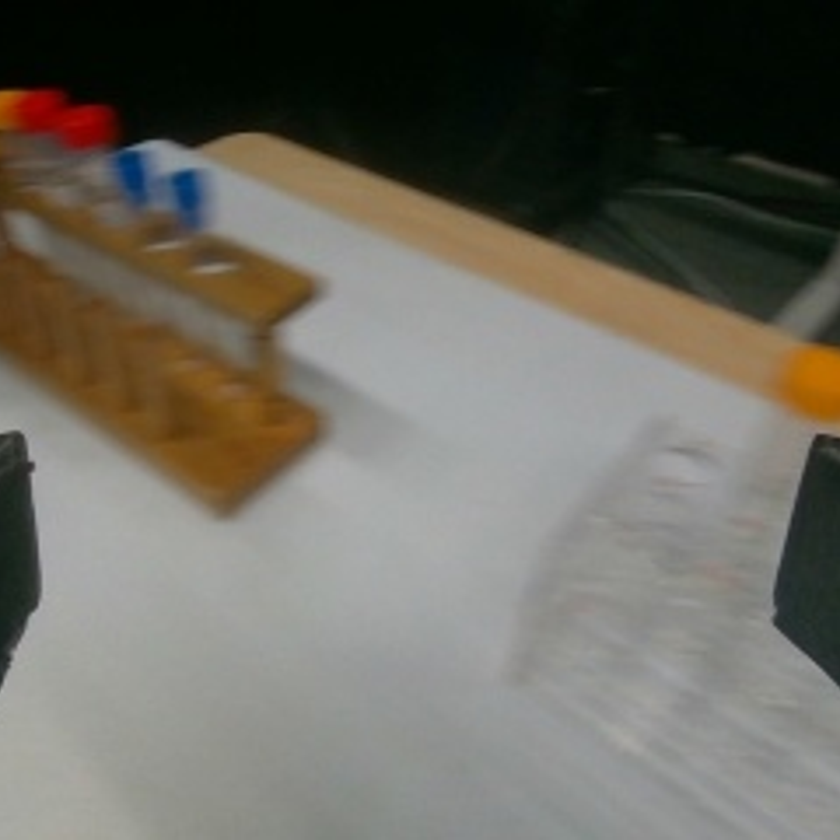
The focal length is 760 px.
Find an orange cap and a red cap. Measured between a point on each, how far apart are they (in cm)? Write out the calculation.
Orange cap: at (827, 376), depth ≈ 19.6 cm
Red cap: at (89, 120), depth ≈ 30.6 cm
Difference in the image plane ≈ 25.1 cm
Depth difference = 30.6 - 19.6 = 11.0 cm
Distance = √(difference in the image plane² + depth difference²) = √(25.1² + 11.0²) = 27.4 cm
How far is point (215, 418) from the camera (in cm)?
34.4
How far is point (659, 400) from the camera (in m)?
0.373
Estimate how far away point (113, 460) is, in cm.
34.7
